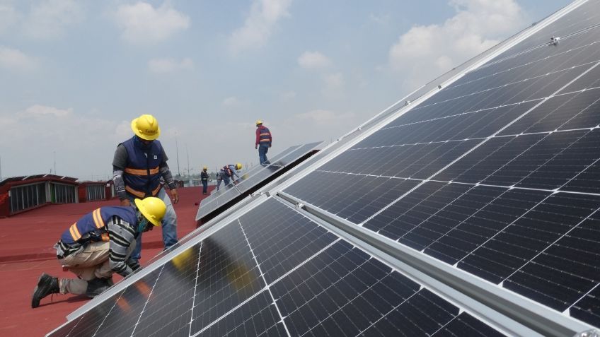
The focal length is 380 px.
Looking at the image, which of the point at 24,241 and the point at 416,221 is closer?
the point at 416,221

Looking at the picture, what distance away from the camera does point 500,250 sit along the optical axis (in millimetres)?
2031

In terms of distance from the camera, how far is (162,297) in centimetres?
382

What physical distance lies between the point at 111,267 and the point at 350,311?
15.0 ft

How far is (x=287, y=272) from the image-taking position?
304 centimetres

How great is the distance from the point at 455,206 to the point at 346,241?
2.85ft

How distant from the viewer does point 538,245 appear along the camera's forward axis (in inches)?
74.7

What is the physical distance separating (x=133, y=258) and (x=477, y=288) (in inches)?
241

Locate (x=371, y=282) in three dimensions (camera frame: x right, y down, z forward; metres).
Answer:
(0.43, 0.69, 2.32)

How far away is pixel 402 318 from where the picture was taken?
6.06 ft

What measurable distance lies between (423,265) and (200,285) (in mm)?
2324

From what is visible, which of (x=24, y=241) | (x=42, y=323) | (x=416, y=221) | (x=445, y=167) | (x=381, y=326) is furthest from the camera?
(x=24, y=241)

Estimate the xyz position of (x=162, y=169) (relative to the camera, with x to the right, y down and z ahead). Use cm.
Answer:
(-279, 1, 773)

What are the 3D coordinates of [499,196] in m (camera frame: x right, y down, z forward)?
(1.36, 0.19, 2.60)

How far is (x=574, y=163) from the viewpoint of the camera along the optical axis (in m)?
2.48

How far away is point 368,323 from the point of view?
6.37 ft

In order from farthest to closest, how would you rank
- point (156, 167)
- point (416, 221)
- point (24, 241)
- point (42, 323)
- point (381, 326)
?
point (24, 241) → point (156, 167) → point (42, 323) → point (416, 221) → point (381, 326)

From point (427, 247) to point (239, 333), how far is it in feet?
4.39

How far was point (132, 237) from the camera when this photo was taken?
5.59m

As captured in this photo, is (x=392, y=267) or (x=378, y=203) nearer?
(x=392, y=267)

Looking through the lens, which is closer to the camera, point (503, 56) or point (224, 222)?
point (224, 222)

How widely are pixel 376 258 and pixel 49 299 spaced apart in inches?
242

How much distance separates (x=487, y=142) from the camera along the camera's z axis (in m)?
3.64
